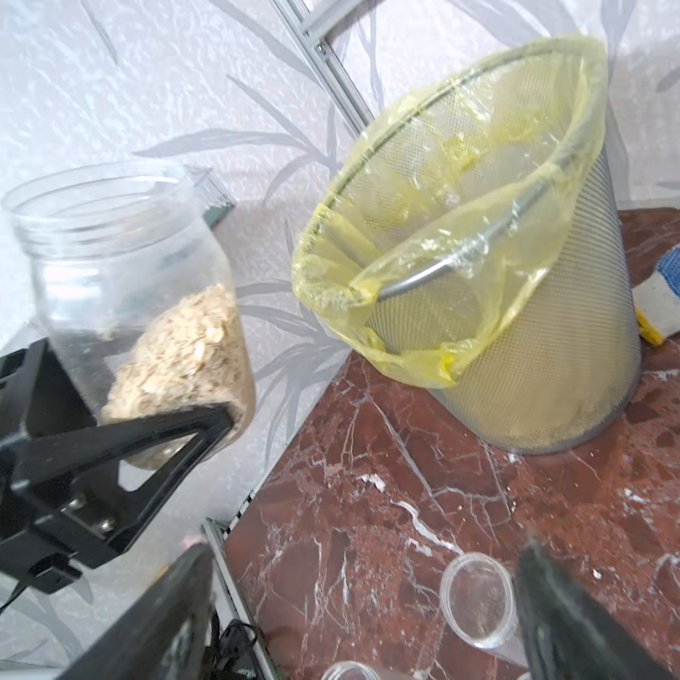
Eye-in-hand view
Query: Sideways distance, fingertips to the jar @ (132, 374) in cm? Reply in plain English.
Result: Measured left/right from the fingertips, the jar sits 10.3 cm left.
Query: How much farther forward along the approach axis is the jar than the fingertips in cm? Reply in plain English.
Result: The approach-axis offset between the TCP and the jar is 8.4 cm.
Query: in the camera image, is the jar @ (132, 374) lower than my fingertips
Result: No.
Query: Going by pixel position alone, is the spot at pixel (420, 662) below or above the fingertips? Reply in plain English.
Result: The spot at pixel (420, 662) appears below the fingertips in the image.
